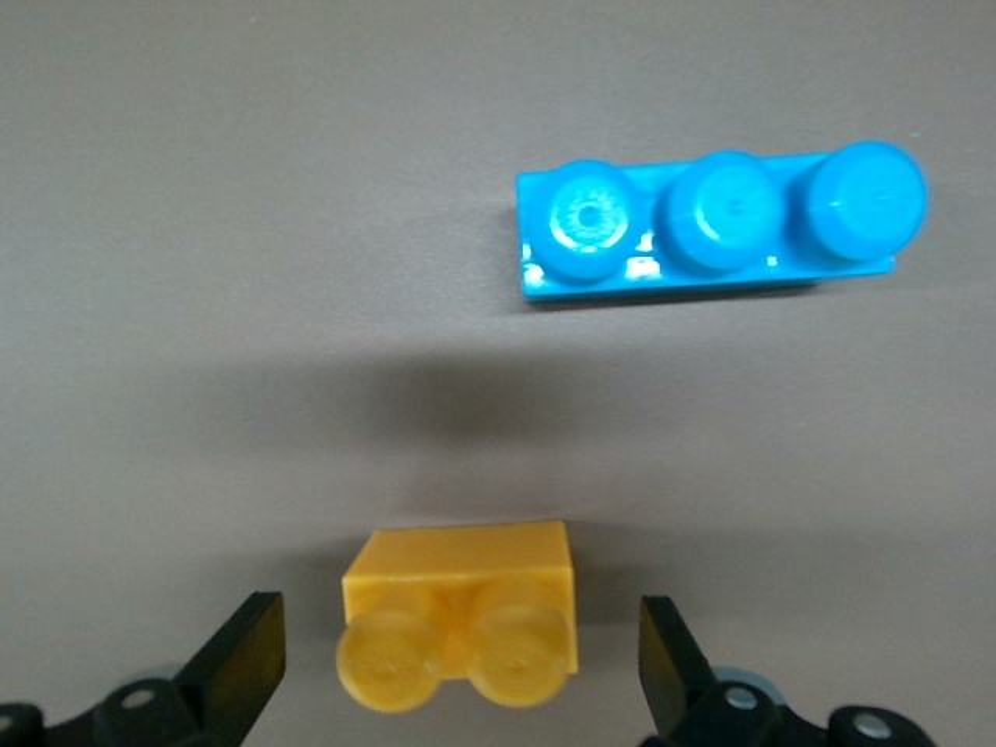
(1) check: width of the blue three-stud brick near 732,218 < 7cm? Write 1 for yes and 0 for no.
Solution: 1
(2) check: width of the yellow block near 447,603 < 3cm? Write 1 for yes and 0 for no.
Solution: 0
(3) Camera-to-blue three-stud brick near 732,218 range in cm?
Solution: approximately 14cm
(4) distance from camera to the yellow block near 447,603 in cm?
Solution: approximately 16cm
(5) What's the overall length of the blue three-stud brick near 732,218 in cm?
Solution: approximately 9cm
